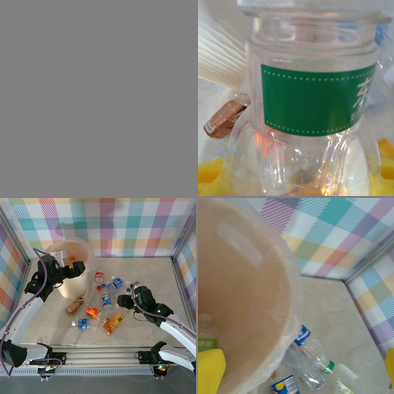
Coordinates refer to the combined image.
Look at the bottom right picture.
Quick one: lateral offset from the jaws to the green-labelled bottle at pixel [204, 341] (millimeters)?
Approximately 202mm left.
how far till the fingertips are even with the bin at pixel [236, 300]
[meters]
Estimated 0.195m.
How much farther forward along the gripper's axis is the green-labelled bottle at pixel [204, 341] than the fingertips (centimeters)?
I'd say 18.4cm.
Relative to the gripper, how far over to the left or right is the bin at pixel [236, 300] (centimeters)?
Close to 12.4cm left.
